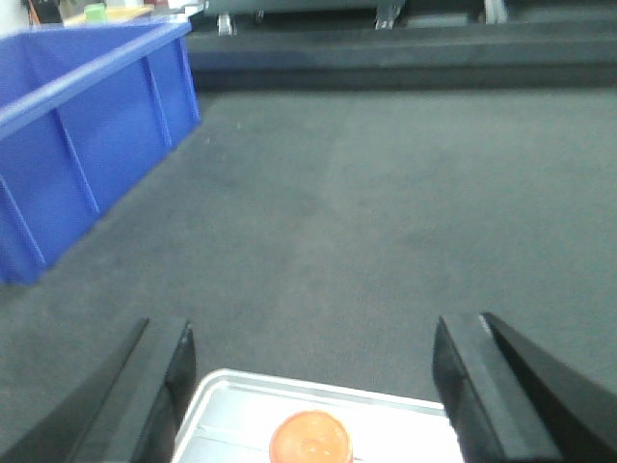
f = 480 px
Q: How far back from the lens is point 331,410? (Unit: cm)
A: About 35.5 cm.
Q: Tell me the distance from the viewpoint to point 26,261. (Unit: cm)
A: About 50.7 cm.
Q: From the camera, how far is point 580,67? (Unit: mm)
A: About 796 mm.
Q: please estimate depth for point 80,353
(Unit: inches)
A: About 16.9 in.
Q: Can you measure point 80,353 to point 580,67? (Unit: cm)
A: About 84.1 cm.
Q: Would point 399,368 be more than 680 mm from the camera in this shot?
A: No.
